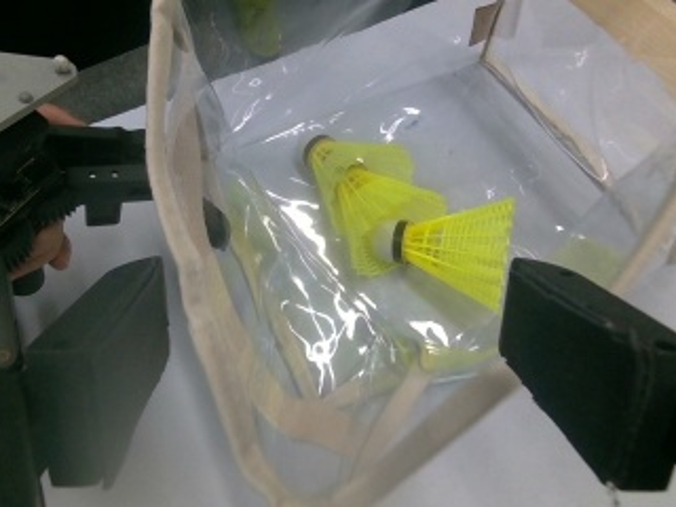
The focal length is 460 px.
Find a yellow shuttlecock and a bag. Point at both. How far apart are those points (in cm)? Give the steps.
Yellow shuttlecock: pixel (453, 246), depth ≈ 26.2 cm
Bag: pixel (516, 113), depth ≈ 34.1 cm
Difference across the image ≈ 12.6 cm
Depth difference = 34.1 - 26.2 = 7.9 cm
Straight-line distance = √(difference across the image² + depth difference²) = √(12.6² + 7.9²) = 14.9 cm
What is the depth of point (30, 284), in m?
0.26
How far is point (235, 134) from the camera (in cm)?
35.9
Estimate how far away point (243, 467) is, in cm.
13.9
